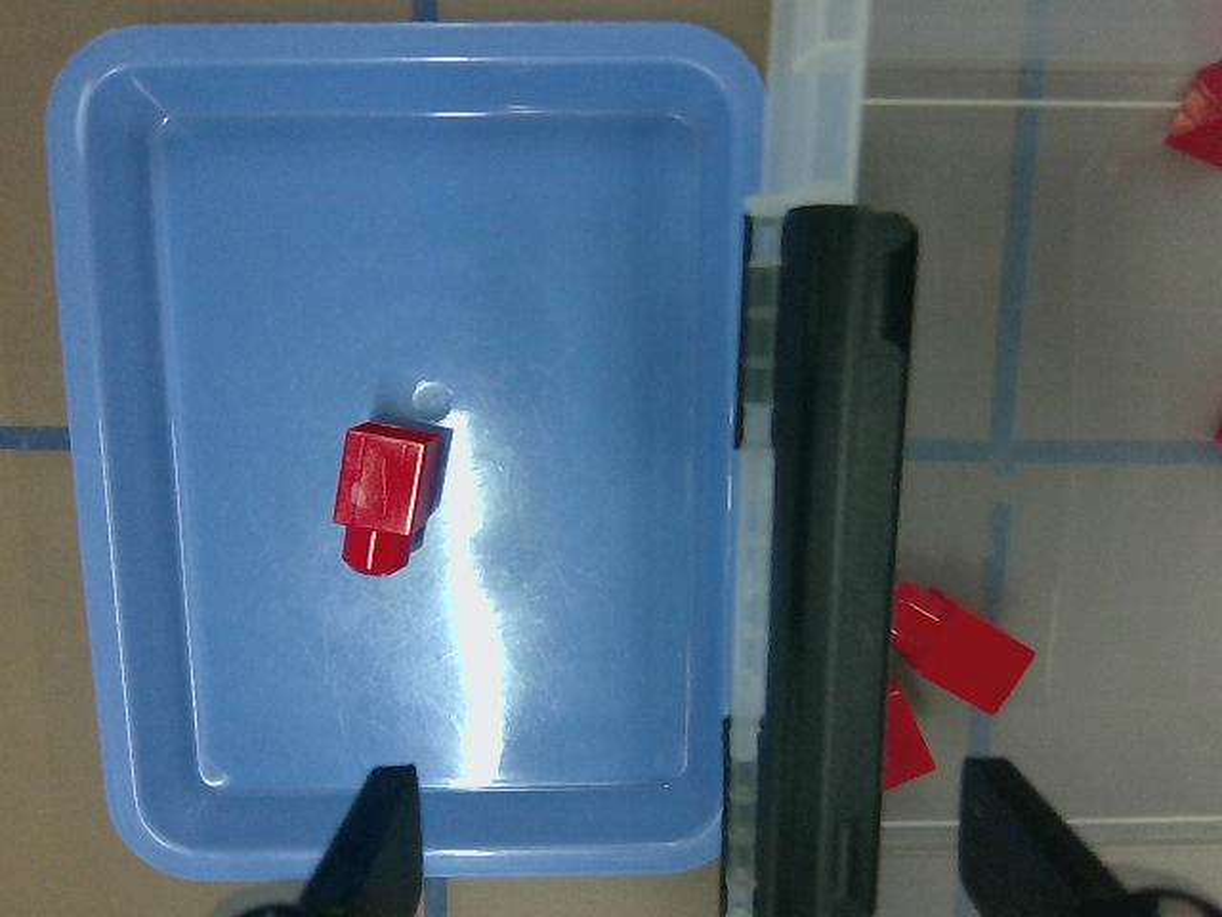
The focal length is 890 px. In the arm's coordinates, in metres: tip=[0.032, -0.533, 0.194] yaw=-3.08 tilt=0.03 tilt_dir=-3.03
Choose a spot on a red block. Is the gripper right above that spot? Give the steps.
Red block: at (961, 650)
Spot straight below the gripper: (632, 540)
Gap right in the picture ≈ 0.128 m
Gap up in the picture ≈ -0.040 m
Picture right, in the arm's axes = (cos(yaw), sin(yaw)) = (cos(-3.08), sin(-3.08)) = (-0.998, -0.062)
Picture up, in the arm's axes = (-sin(yaw), cos(yaw)) = (0.062, -0.998)
Move = gap right × picture right + gap up × picture up = 0.128 × (-0.998, -0.062) + (-0.040) × (0.062, -0.998) = (-0.130, 0.032) m
Target = tip + move = (0.032, -0.533) + (-0.130, 0.032) = (-0.098, -0.501) m
Distance to move = √((-0.130)² + 0.032²) = 0.134 m
Lined up (within 0.02 m)? 0.134 ≥ 0.02, so no
